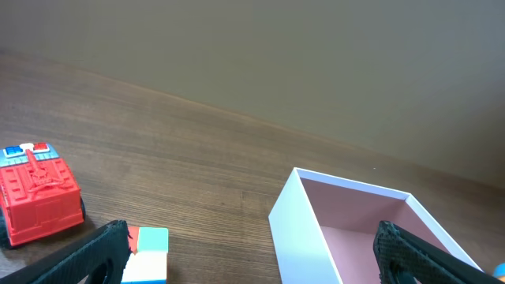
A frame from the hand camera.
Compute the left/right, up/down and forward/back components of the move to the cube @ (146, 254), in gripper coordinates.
0.09 m left, 0.10 m down, 0.07 m forward.
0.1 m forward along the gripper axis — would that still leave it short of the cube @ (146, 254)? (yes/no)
No.
